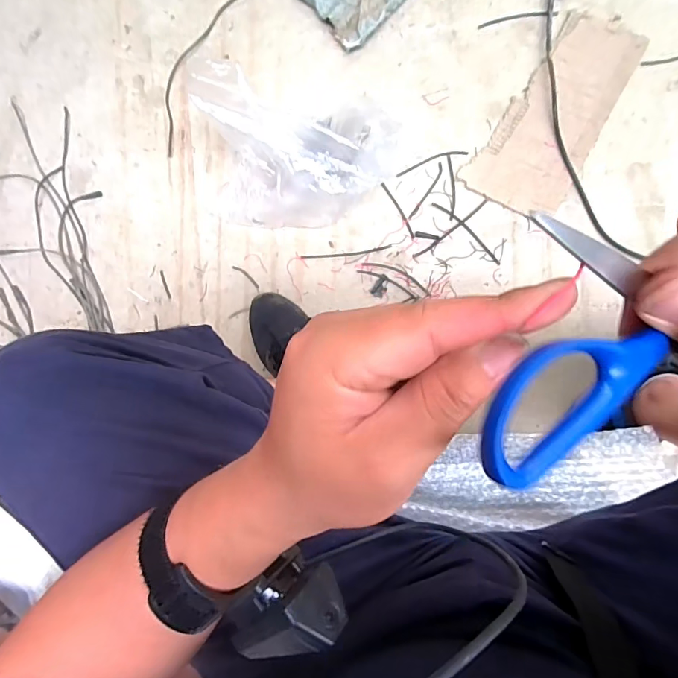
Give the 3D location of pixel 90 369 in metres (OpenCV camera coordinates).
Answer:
(-0.158, 0.019, 0.272)

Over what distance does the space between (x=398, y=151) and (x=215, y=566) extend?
2.154 ft

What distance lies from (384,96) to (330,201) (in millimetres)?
202

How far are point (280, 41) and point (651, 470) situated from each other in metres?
0.808

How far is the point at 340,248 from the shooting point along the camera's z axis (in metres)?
0.713

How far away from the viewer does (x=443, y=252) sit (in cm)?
68.8

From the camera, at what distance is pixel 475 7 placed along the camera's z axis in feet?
2.186

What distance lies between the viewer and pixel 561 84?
0.643 m

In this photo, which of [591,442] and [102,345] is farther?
[591,442]

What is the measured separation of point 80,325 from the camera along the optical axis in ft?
2.619

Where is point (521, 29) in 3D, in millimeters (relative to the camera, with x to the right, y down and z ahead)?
(278, -472, 652)

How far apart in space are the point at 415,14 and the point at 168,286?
0.605 meters

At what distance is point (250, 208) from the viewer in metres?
0.700

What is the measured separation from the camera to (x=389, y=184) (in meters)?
0.691

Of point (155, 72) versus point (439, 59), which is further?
point (155, 72)

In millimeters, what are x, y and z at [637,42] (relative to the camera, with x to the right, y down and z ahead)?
(438, -435, 627)

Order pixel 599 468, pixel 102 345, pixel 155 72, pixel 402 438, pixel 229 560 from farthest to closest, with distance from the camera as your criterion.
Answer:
pixel 155 72
pixel 599 468
pixel 102 345
pixel 229 560
pixel 402 438

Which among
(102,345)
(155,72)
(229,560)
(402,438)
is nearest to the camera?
(402,438)

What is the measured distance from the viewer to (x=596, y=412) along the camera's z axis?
0.408 ft

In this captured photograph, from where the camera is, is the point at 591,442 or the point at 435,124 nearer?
the point at 591,442

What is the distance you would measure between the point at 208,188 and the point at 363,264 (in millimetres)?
305

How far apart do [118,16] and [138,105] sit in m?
0.158

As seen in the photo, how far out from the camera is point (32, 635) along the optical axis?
0.744ft
